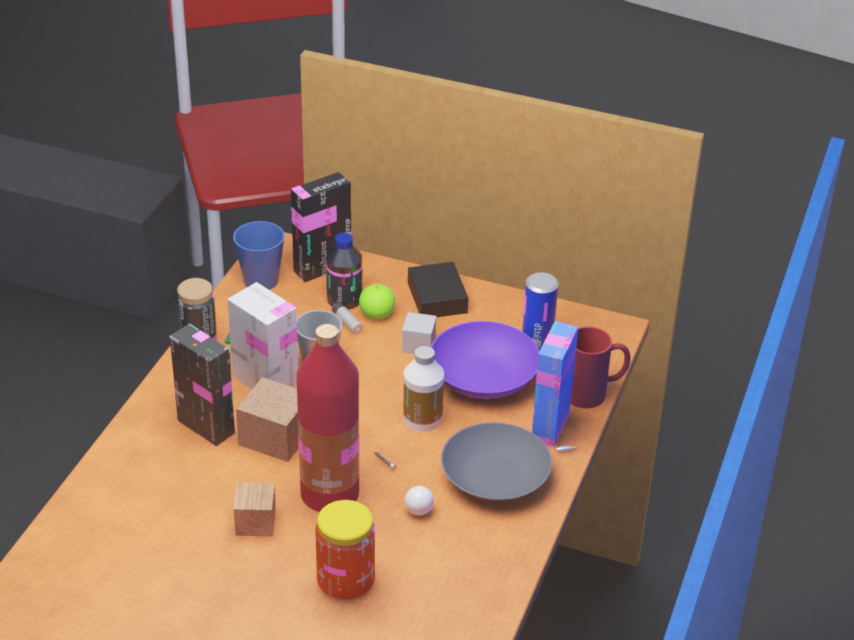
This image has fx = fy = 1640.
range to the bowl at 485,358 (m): 2.70
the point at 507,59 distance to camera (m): 5.11
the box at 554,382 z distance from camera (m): 2.46
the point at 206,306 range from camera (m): 2.64
